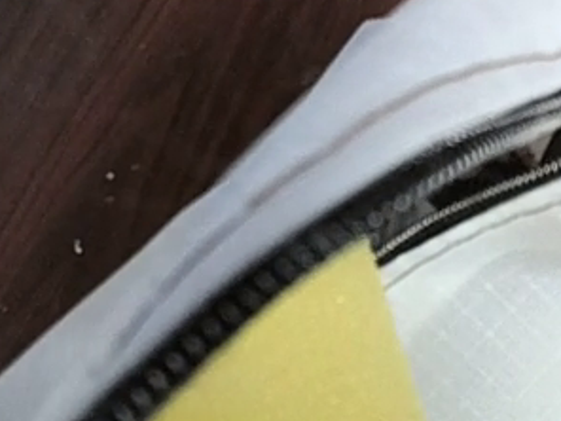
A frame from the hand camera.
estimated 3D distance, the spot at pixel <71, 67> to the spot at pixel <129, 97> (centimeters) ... 2.3
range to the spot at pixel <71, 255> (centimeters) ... 17.1
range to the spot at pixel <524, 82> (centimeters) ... 6.4
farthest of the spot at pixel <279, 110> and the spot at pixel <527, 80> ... spot at pixel <279, 110>
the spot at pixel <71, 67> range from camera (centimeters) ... 18.1
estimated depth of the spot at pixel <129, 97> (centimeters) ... 17.8
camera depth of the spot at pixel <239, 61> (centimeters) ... 17.7
